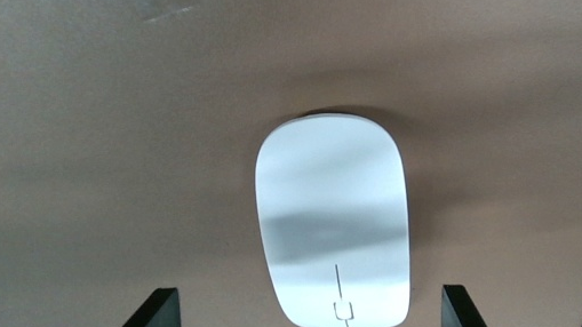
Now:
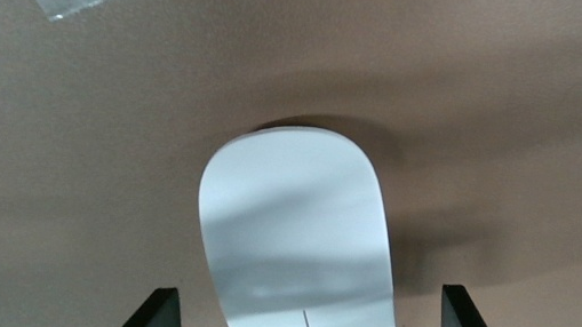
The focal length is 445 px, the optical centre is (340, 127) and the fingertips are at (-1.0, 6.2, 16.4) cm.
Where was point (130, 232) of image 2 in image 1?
[189, 199]
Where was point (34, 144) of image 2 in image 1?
[118, 123]
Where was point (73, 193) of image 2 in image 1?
[145, 165]
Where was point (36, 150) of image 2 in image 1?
[118, 128]
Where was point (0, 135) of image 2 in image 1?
[91, 115]
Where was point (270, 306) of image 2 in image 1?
[310, 258]
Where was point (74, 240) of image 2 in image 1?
[140, 205]
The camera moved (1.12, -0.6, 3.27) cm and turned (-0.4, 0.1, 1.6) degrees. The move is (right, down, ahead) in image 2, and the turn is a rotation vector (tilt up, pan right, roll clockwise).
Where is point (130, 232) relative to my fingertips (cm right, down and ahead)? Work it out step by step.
In image 1: (189, 199)
Lens distortion: small
Without the rotation = (189, 199) rotated by (0.4, -0.1, -1.6) degrees = (190, 200)
Parallax in x = 190 - 130 = 60 px
Pixels from centre = 190 - 340 = -150 px
Depth = (focal length * move right - pixels from centre * move ahead) / parallax = (445 * 1.12 - (-150) * 3.27) / 60 = (498.4 - (-490.5)) / 60 = 988.9 / 60 = 16.5 cm
Right of the camera = (x - centre x) * depth / focal length = (130 - 340) * 16.5 / 445 = -7.8 cm
Down from the camera = (y - centre y) * depth / focal length = (232 - 127) * 16.5 / 445 = 3.9 cm
From the fingertips = (right, down, depth) - fingertips = (-7.8, 3.9, 16.5) - (-1.0, 6.2, 16.4) = (-6.8, -2.3, 0.1) cm
Between the fingers? no
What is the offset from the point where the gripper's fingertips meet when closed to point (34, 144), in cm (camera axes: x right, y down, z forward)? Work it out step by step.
In image 1: (118, 123)
Lens distortion: small
Without the rotation = (118, 123) rotated by (0.4, -0.1, -1.6) degrees = (117, 126)
Parallax in x = 117 - 34 = 83 px
Pixels from centre = 117 - 340 = -223 px
Depth = (focal length * move right - pixels from centre * move ahead) / parallax = (445 * 1.12 - (-223) * 3.27) / 83 = (498.4 - (-729.21)) / 83 = 1227.61 / 83 = 14.8 cm
Right of the camera = (x - centre x) * depth / focal length = (34 - 340) * 14.8 / 445 = -10.2 cm
Down from the camera = (y - centre y) * depth / focal length = (144 - 127) * 14.8 / 445 = 0.6 cm
From the fingertips = (right, down, depth) - fingertips = (-10.2, 0.6, 14.8) - (-1.0, 6.2, 16.4) = (-9.2, -5.6, -1.6) cm
Between the fingers? no
